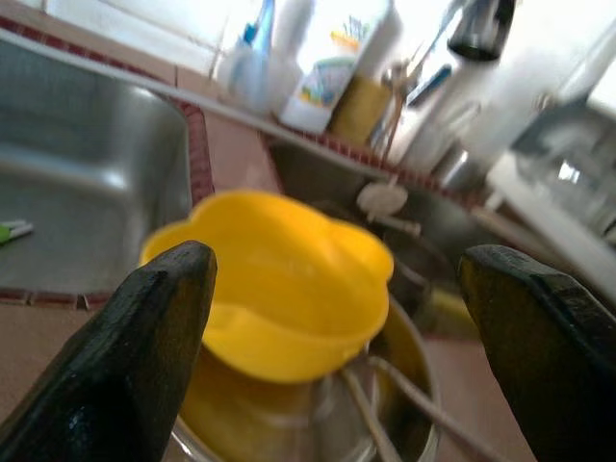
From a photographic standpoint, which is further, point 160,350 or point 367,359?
point 367,359

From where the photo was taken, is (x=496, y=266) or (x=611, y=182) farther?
(x=611, y=182)

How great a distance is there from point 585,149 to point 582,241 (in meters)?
0.151

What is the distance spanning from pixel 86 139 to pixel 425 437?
0.454 m

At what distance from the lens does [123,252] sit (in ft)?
1.354

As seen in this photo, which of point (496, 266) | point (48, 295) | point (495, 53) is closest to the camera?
point (496, 266)

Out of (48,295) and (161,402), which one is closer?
(161,402)

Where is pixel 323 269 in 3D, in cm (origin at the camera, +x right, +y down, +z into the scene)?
(0.9, 2.5, 23.9)

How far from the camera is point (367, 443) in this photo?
18.9cm

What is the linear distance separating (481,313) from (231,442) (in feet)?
0.405

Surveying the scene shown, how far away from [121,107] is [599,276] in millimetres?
607

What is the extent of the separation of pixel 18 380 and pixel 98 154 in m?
0.366

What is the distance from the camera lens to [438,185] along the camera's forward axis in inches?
25.90

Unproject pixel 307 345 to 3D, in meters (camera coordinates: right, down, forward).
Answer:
(-0.001, 0.047, 0.155)

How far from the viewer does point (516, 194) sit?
0.598 metres

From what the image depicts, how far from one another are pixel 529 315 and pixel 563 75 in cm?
76.8

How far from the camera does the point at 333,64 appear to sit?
0.476 meters

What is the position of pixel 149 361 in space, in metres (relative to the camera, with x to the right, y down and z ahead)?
(-0.025, 0.021, 0.061)

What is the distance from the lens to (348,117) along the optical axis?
0.574m

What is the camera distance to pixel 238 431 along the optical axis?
0.167m

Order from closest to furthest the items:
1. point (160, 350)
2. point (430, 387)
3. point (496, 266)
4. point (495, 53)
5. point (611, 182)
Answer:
point (160, 350)
point (496, 266)
point (430, 387)
point (495, 53)
point (611, 182)

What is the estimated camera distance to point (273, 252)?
0.234 m

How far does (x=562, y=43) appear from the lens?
0.627 metres
